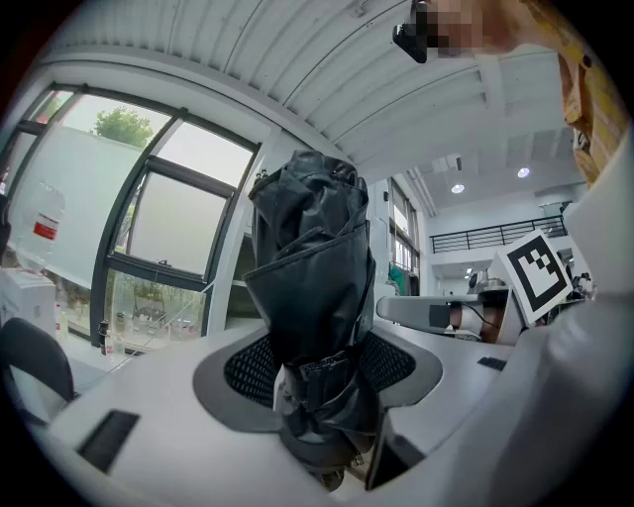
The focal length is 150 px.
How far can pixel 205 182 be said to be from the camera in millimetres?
1087

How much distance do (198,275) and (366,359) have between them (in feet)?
4.68

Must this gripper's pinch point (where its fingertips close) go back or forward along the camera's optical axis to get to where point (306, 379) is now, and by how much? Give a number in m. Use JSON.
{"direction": "back", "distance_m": 0.024}

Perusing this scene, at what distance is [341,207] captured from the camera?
9.2 centimetres

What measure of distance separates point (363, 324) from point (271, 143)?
1.66m

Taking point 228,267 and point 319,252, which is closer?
point 319,252

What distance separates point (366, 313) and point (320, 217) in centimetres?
6.7

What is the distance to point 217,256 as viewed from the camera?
44.39 inches

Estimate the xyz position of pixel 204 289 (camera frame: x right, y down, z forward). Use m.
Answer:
(-0.916, 0.312, 1.023)

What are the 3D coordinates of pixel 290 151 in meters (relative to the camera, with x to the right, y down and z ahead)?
(-0.286, -1.064, 1.397)

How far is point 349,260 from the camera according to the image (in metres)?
0.09

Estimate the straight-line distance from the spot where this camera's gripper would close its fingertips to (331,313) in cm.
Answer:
2.9

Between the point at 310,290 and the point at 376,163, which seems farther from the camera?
the point at 376,163

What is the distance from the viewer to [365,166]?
1.90 metres

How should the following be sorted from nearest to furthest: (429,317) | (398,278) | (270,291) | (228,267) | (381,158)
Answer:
(270,291) → (429,317) → (228,267) → (381,158) → (398,278)

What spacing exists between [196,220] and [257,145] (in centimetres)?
108.8

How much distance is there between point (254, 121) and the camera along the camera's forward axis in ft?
3.80

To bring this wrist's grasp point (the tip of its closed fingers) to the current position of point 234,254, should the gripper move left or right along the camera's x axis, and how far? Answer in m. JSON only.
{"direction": "left", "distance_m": 0.360}

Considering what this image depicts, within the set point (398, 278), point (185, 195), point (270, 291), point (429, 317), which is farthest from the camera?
point (398, 278)

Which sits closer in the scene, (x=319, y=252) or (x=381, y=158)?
(x=319, y=252)

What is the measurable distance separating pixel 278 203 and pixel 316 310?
67 mm

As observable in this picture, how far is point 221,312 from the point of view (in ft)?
1.71

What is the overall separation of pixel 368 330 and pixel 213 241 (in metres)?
1.41

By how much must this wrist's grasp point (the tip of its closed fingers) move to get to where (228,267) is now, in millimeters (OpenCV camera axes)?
(-376, 15, 451)

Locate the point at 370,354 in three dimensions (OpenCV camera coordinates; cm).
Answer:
(3.7, 7.2, 8.8)

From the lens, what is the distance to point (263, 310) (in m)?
0.08

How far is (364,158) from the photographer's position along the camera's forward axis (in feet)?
6.03
